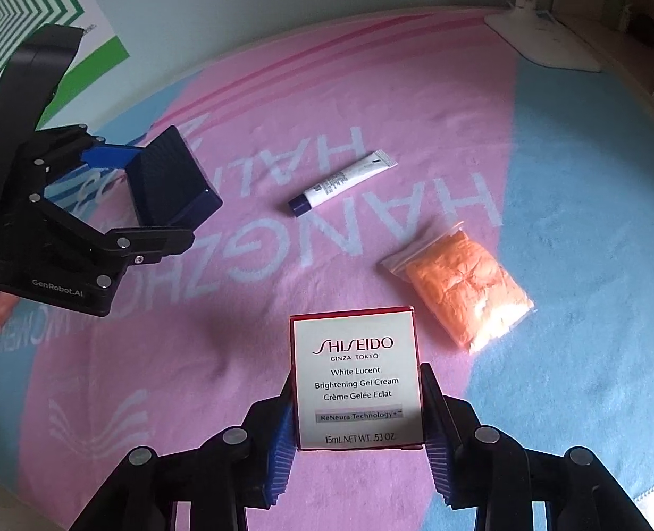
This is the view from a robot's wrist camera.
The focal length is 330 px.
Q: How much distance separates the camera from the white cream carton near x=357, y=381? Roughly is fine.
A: 89 mm
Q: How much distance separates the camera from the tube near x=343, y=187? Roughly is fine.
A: 218 mm
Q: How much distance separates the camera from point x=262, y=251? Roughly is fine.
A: 219 mm
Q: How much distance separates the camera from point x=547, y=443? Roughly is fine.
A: 124 mm
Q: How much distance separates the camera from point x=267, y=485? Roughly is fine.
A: 59 mm
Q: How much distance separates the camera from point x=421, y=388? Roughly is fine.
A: 88 mm
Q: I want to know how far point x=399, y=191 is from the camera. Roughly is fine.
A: 214 mm
